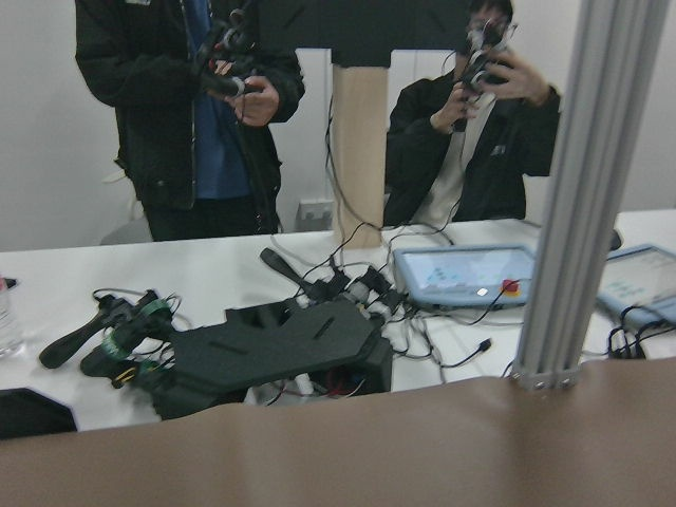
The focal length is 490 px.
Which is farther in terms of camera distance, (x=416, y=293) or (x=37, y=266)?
(x=37, y=266)

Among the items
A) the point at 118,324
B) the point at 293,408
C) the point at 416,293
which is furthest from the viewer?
the point at 416,293

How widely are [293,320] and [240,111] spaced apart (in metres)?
0.568

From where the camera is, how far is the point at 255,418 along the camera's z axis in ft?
1.565

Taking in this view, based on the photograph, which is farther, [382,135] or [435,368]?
[382,135]

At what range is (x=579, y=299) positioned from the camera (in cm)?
49.6

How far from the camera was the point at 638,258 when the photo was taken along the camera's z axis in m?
0.924

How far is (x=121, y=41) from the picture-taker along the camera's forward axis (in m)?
1.035

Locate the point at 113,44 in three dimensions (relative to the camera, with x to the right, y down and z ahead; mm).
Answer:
(-470, -442, 1024)

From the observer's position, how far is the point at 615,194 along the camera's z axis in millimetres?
439

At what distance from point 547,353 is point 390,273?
0.461 metres

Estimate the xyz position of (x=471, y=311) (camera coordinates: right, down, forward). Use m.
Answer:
(0.223, 0.092, 0.824)

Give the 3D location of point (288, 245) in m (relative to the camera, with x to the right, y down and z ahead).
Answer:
(-0.106, -0.023, 1.046)

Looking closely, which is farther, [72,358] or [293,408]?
[72,358]

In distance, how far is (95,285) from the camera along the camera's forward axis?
0.908 metres

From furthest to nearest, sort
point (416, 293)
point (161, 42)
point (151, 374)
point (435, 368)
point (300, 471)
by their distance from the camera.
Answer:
1. point (161, 42)
2. point (416, 293)
3. point (435, 368)
4. point (151, 374)
5. point (300, 471)

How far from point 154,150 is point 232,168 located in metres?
0.188

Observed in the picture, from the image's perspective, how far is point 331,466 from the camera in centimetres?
42.9

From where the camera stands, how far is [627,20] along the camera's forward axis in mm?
378

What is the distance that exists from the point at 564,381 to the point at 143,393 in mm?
520

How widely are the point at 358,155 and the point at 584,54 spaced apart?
0.620 metres

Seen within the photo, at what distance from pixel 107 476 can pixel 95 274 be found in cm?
61.1

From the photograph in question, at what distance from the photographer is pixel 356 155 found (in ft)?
3.262
